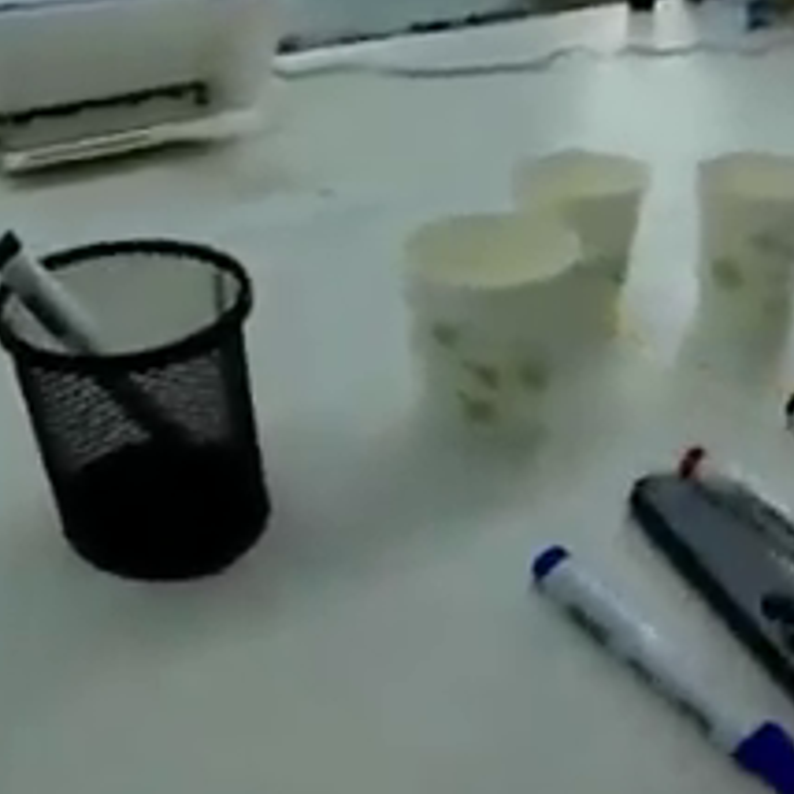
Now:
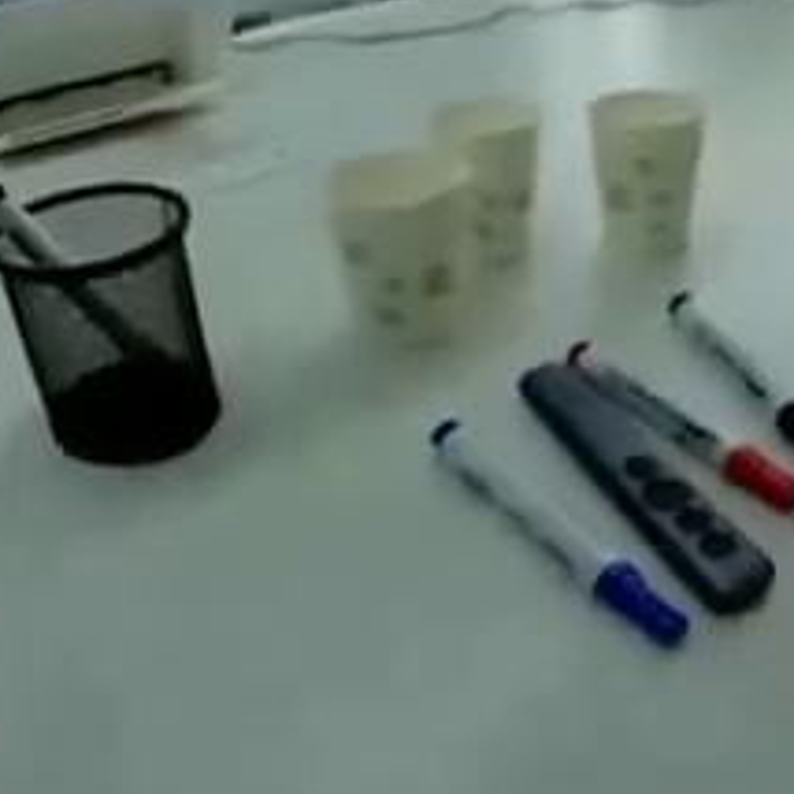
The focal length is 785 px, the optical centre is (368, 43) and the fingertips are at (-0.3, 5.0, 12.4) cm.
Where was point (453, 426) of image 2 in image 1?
[560, 555]
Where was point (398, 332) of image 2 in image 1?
[485, 427]
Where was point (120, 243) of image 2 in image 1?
[167, 326]
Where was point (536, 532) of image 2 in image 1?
[665, 687]
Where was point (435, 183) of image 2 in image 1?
[545, 259]
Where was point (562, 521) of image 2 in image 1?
[696, 675]
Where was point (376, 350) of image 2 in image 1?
[456, 447]
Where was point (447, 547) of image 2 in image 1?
[555, 699]
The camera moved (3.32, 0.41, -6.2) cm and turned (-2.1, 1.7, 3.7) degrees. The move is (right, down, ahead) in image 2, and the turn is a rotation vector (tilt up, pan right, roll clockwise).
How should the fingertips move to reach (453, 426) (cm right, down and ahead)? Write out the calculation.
In image 1: (560, 555)
Lens distortion: too large to triangulate
Estimated depth ≈ 28.0 cm
Right of the camera ≈ 3.3 cm
Down from the camera ≈ 15.0 cm
Offset = (right, down, depth) - fingertips = (3.3, 15.0, 28.0) - (-0.3, 5.0, 12.4) = (3.6, 10.0, 15.6) cm
Would the fingertips close on that exact spot? no
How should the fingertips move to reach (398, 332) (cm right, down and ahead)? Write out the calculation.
In image 1: (485, 427)
Lens distortion: too large to triangulate
Estimated depth ≈ 35.8 cm
Right of the camera ≈ 1.4 cm
Down from the camera ≈ 13.8 cm
Offset = (right, down, depth) - fingertips = (1.4, 13.8, 35.8) - (-0.3, 5.0, 12.4) = (1.7, 8.8, 23.4) cm
Would the fingertips close on that exact spot? no
